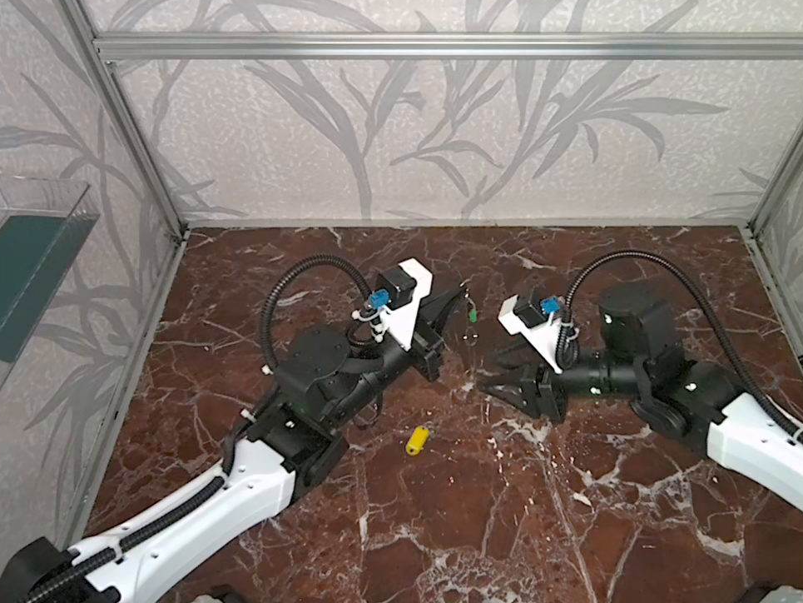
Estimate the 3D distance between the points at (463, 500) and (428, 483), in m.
0.057
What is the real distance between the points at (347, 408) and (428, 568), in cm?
34.0
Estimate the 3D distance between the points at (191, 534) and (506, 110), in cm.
84.3
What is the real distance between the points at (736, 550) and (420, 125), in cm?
82.9
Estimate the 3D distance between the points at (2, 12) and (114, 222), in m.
0.371
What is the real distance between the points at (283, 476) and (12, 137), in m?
0.625
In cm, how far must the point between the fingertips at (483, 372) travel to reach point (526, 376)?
8.7
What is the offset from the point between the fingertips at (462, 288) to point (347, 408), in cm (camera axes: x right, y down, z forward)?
-11.9, 12.0, -7.9
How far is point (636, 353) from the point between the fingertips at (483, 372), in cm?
19.3
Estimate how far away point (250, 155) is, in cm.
114.9
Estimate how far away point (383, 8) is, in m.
0.939
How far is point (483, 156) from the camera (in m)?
1.164
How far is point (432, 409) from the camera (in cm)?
98.1
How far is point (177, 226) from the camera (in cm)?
124.4
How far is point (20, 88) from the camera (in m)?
0.833
